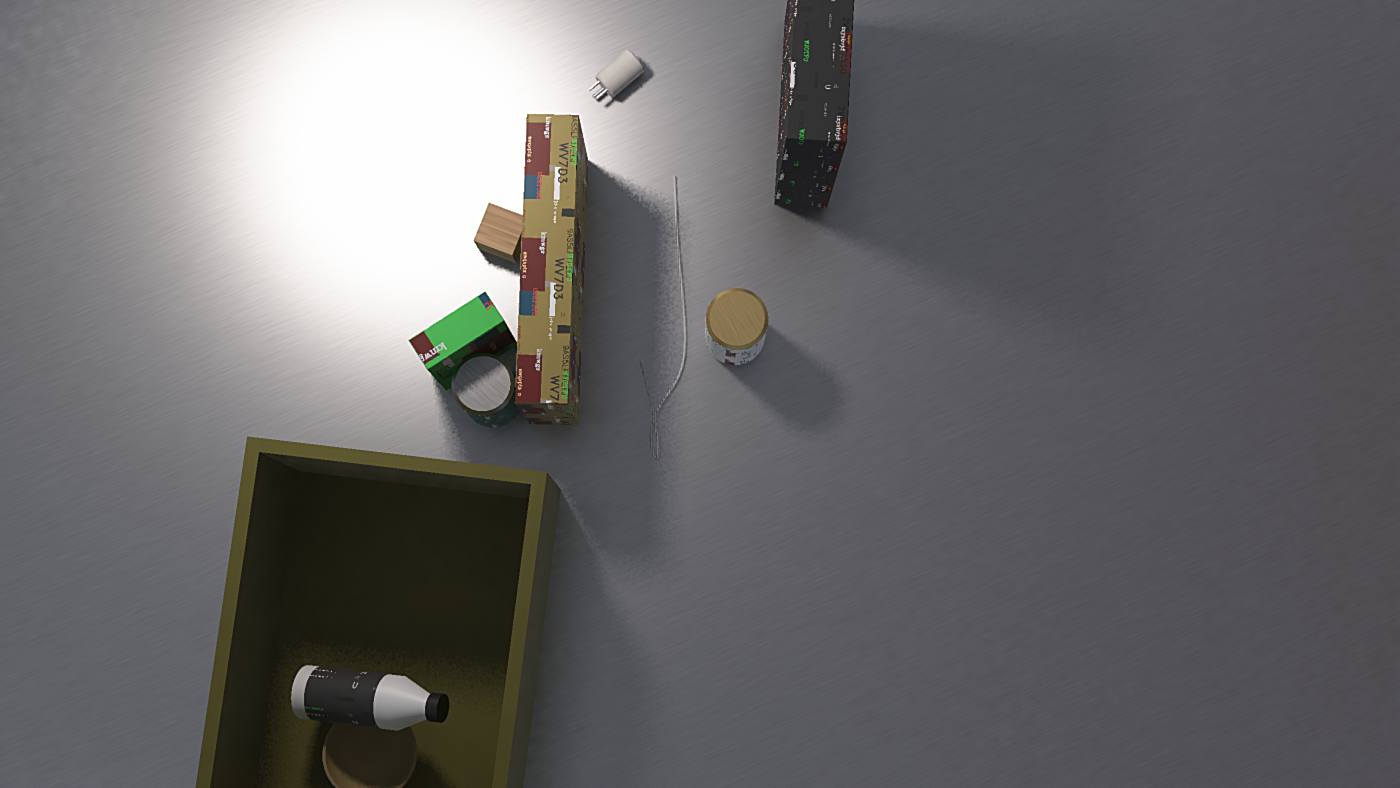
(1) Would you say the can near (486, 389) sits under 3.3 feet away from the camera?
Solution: no
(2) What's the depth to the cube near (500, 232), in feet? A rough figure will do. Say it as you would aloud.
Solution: seven feet
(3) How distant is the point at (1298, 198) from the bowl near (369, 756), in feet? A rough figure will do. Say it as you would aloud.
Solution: four feet
